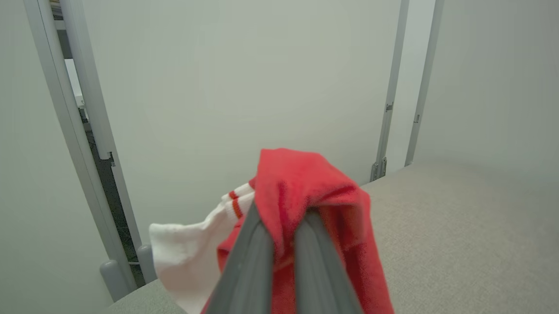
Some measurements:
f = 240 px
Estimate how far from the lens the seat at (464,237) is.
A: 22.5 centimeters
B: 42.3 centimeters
B
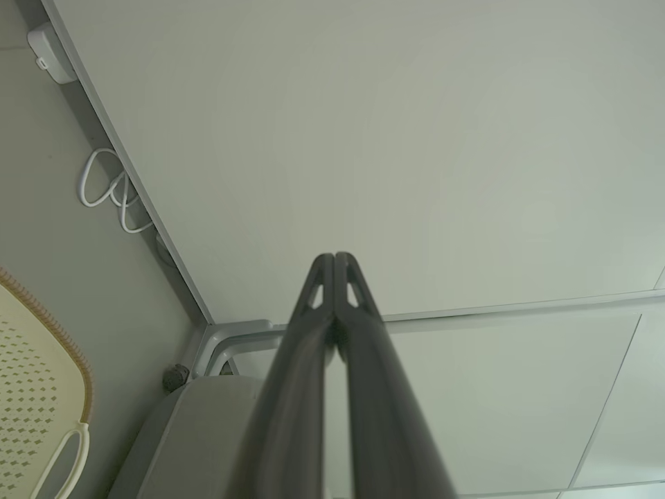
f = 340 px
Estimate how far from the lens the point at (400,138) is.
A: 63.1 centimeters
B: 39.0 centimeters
A
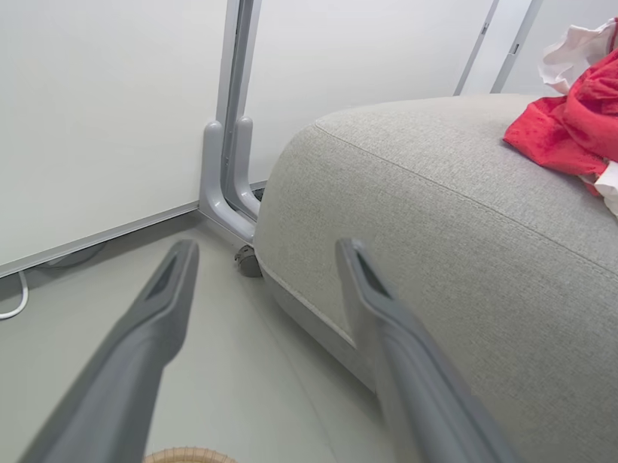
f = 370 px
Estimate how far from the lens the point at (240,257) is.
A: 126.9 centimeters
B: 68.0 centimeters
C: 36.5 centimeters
B
